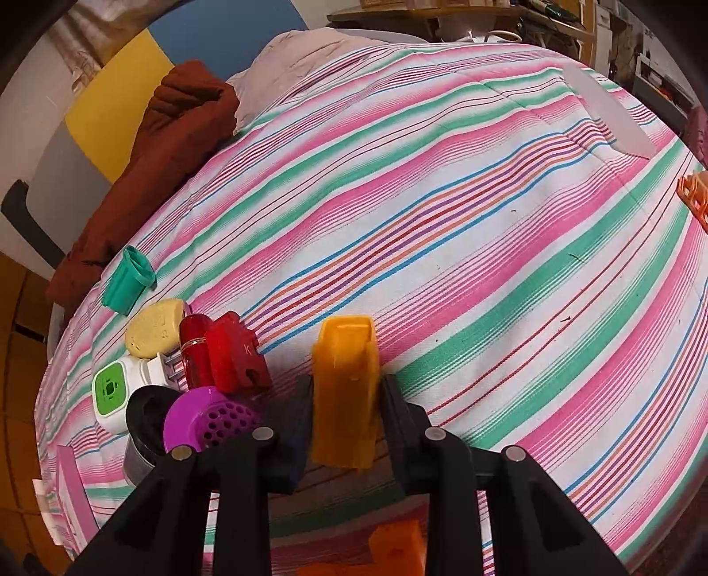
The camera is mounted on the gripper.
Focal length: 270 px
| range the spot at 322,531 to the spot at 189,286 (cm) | 19.9 |
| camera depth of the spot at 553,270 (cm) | 11.4 |
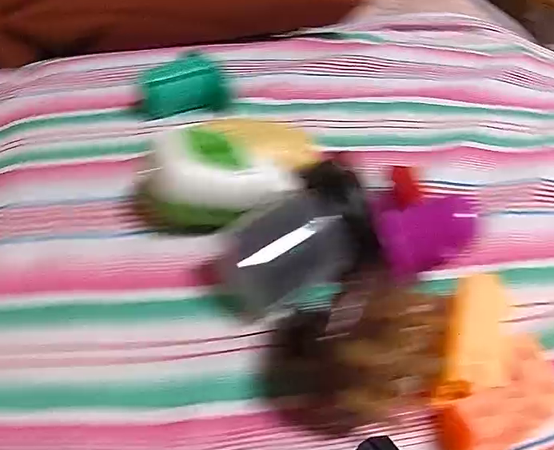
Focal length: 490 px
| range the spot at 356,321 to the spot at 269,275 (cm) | 4.9 |
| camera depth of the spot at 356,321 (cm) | 17.2 |
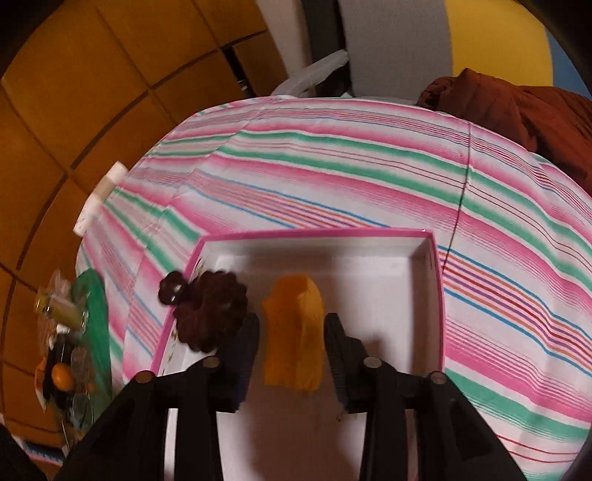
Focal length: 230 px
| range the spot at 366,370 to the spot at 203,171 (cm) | 32.4 |
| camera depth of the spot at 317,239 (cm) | 15.8 |
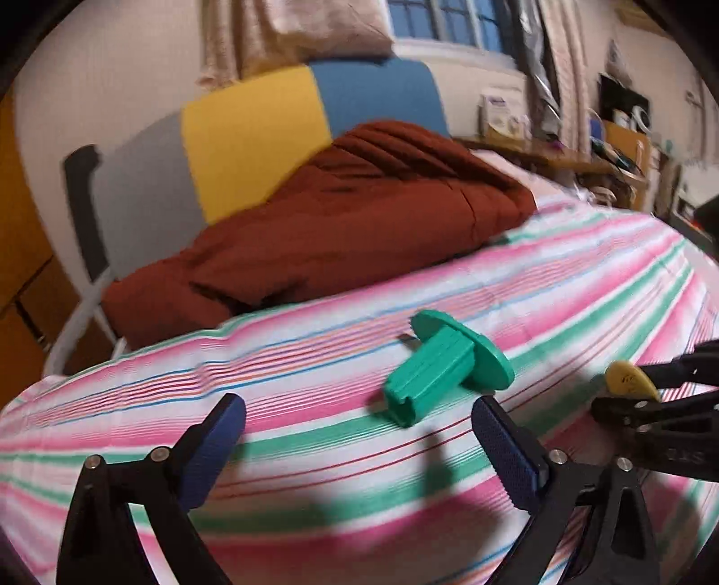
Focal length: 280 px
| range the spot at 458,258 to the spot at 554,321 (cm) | 11.5 |
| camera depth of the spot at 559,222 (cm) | 30.1 |
